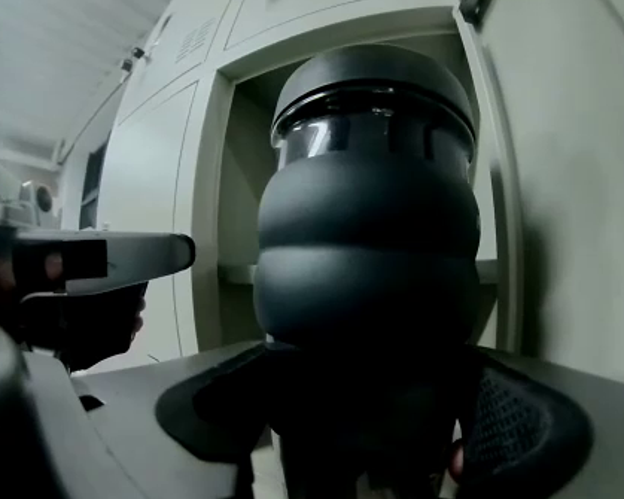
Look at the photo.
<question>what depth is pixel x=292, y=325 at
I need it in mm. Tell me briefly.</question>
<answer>The camera is separated from pixel x=292, y=325 by 79 millimetres.</answer>
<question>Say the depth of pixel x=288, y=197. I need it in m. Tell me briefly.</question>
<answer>Pixel x=288, y=197 lies at roughly 0.080 metres from the camera.</answer>
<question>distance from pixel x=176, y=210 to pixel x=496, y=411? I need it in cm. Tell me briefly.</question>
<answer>The vector from pixel x=176, y=210 to pixel x=496, y=411 has a length of 27.8 centimetres.</answer>
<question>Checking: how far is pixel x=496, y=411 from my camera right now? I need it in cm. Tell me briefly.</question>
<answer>From where the picture was taken, pixel x=496, y=411 is about 5.4 centimetres away.</answer>
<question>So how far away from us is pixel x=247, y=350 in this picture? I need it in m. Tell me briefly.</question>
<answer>In this image, the depth of pixel x=247, y=350 is roughly 0.095 metres.</answer>
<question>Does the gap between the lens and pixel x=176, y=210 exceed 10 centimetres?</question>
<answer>Yes.</answer>
